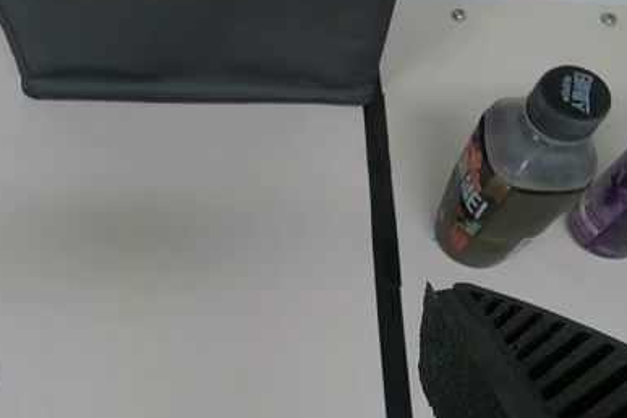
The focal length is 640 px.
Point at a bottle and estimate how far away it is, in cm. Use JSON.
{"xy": [527, 166], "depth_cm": 37.2}
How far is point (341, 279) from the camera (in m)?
0.477
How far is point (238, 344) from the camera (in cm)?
45.4
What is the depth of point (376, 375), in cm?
44.6
